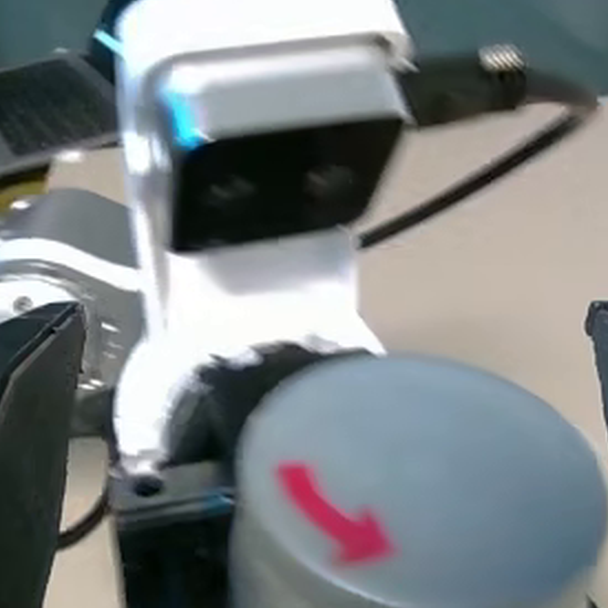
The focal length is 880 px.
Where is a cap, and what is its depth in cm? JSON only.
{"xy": [423, 494], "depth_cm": 11.6}
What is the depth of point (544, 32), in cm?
123.3
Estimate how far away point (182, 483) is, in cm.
16.1
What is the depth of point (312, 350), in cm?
20.1
